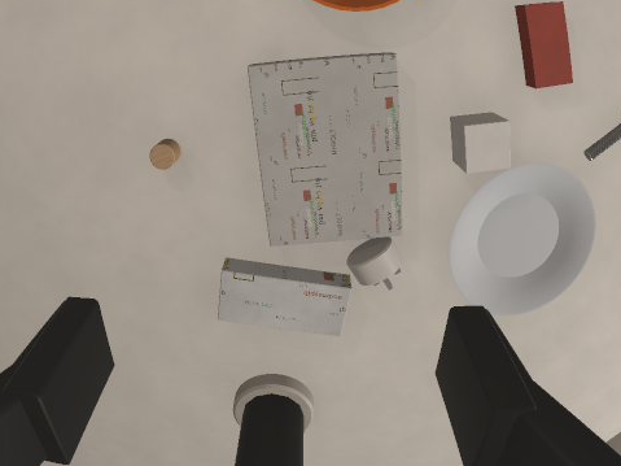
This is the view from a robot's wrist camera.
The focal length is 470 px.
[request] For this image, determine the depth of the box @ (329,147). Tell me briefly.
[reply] 0.369 m, roughly.
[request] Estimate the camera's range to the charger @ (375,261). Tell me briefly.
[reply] Roughly 0.396 m.
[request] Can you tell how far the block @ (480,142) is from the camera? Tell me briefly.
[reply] 0.353 m from the camera.
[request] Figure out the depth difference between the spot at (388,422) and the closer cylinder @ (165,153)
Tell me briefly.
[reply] It's 0.154 m deeper.
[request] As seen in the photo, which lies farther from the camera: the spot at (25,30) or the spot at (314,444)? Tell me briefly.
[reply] I'd go with the spot at (314,444).
